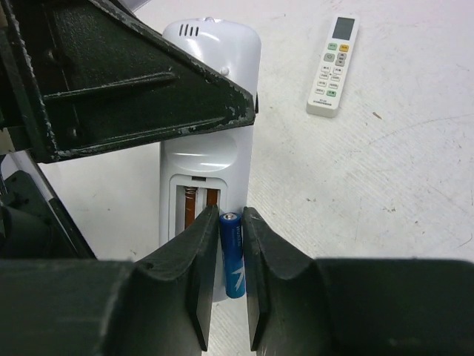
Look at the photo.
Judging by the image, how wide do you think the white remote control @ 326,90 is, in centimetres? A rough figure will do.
3 centimetres.
